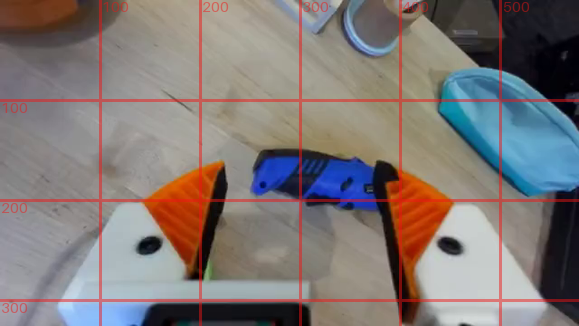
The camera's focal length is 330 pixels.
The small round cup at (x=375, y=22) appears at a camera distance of 14.8 inches.
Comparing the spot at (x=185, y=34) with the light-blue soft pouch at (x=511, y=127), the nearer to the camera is the spot at (x=185, y=34).
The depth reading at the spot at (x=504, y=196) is 18.6 inches.
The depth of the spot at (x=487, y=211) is 17.8 inches.
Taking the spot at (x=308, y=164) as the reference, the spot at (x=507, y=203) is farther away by 6.4 inches.
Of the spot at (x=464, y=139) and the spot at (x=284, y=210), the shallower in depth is the spot at (x=284, y=210).
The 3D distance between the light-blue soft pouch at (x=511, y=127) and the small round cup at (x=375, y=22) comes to 8.8 inches.
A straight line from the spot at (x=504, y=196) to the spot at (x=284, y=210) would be 13.4 inches long.
